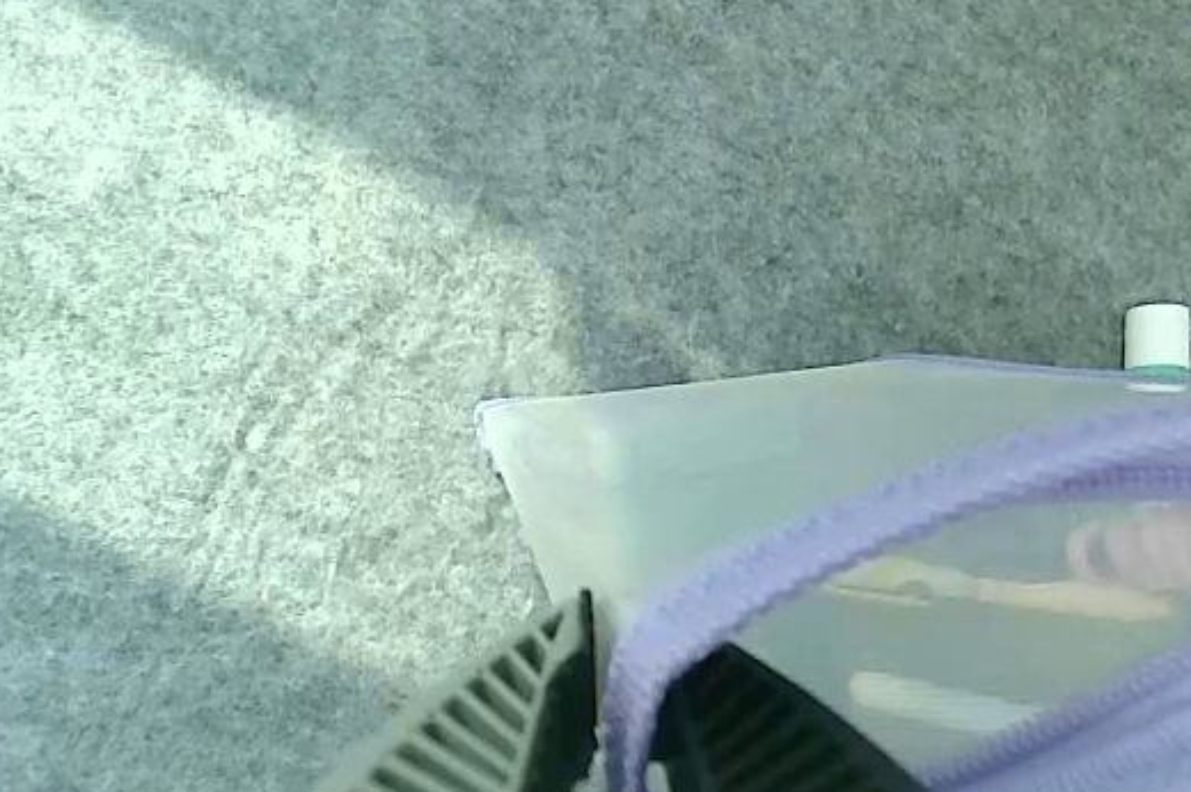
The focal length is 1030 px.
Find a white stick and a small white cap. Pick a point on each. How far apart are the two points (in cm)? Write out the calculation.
White stick: pixel (949, 706), depth ~ 29.3 cm
Small white cap: pixel (1155, 344), depth ~ 33.8 cm
Offset in the image plane ~ 13.3 cm
Depth offset = 33.8 - 29.3 = 4.5 cm
Straight-line distance = sqrt(offset in the image plane**2 + depth offset**2) = sqrt(13.3**2 + 4.5**2) = 14.0 cm
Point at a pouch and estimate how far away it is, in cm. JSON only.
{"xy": [706, 481], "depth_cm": 27.9}
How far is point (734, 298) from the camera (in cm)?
32.0
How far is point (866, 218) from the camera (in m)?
0.334
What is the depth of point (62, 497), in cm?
26.7
